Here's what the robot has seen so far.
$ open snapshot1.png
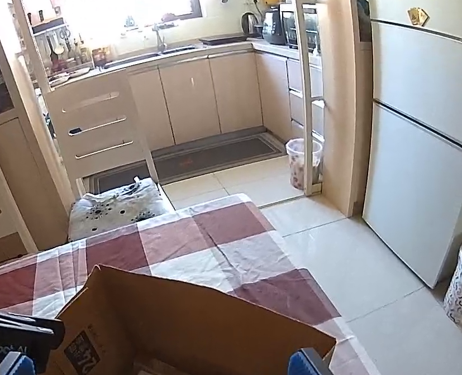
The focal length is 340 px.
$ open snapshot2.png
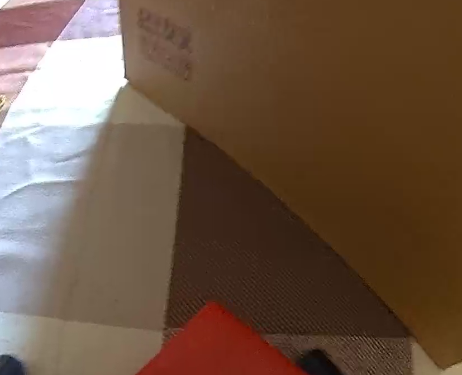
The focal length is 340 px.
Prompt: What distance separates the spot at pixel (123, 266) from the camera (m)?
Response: 0.117 m.

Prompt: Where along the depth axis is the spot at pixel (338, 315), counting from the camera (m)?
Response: 0.119 m.

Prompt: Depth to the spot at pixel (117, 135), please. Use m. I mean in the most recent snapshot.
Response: 0.157 m.

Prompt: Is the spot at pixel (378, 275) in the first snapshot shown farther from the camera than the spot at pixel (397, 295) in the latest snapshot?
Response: Yes.

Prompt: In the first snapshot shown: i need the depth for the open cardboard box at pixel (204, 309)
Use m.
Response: 0.280 m.

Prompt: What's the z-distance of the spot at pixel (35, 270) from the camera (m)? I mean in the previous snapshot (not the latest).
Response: 0.546 m.

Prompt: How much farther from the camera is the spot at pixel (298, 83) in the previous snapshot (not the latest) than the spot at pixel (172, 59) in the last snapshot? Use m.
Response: 1.964 m.

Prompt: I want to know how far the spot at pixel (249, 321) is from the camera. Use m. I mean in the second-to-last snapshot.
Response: 0.264 m.

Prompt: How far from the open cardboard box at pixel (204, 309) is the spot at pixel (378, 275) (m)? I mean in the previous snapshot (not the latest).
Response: 1.376 m.

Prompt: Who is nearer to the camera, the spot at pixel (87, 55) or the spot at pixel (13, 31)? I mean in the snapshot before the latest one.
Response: The spot at pixel (13, 31).

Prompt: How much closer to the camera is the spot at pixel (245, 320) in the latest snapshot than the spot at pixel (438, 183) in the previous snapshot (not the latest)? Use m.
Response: 1.074 m.

